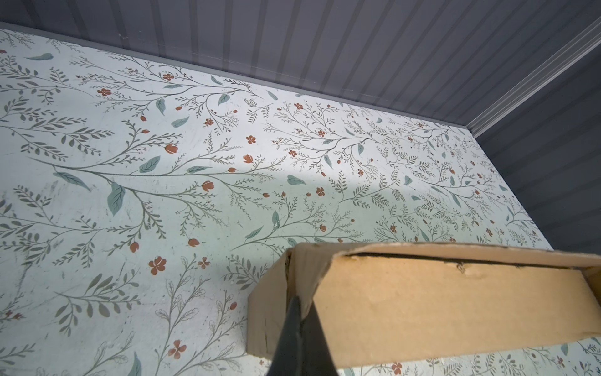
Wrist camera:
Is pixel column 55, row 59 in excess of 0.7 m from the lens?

no

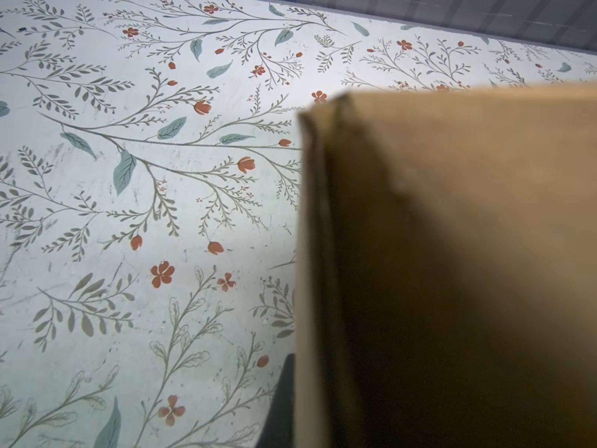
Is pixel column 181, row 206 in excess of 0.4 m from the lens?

no

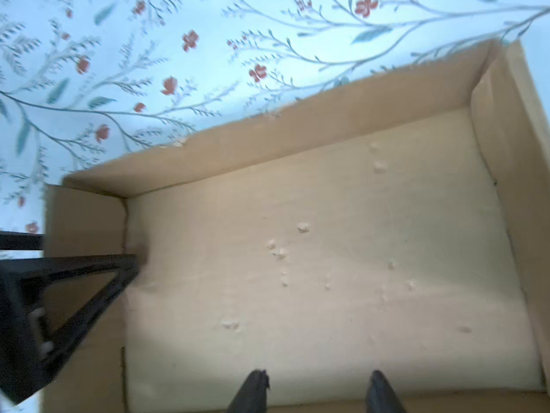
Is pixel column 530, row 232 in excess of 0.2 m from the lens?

no

